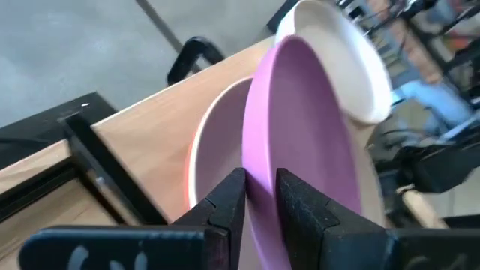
The Euclidean distance from the gripper fingertips to the purple plate seen at (295, 139) is 7.4 cm.
